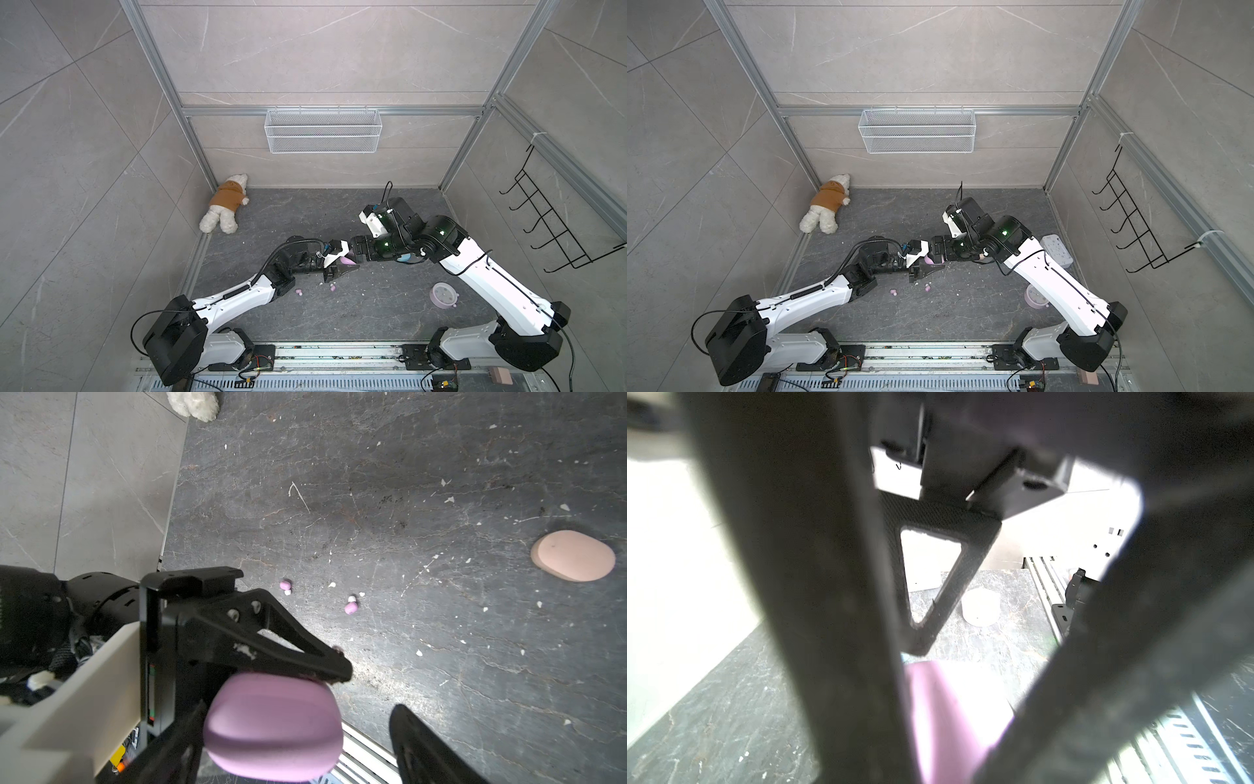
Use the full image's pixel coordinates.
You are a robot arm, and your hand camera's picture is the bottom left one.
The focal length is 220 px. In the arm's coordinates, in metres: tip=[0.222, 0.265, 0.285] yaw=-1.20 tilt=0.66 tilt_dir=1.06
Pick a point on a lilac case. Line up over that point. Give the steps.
Lilac case: at (271, 725)
Going straight down, the gripper lands at: (303, 713)
Gap right in the image: about -0.010 m
Gap up in the image: about -0.001 m
Image right, in the arm's axes = (cos(yaw), sin(yaw)) = (cos(-1.20), sin(-1.20)) = (0.362, -0.932)
Image up, in the arm's axes = (-sin(yaw), cos(yaw)) = (0.932, 0.362)
Move = gap right * image right + gap up * image up = -0.010 * (0.362, -0.932) + (-0.001) * (0.932, 0.362) = (-0.005, 0.009) m
Goal = tip + move = (0.222, 0.265) + (-0.005, 0.009) = (0.217, 0.274) m
Distance to move = sqrt((-0.005)^2 + 0.009^2) = 0.010 m
Lined up already (within 0.02 m)? 0.010 < 0.02, so yes
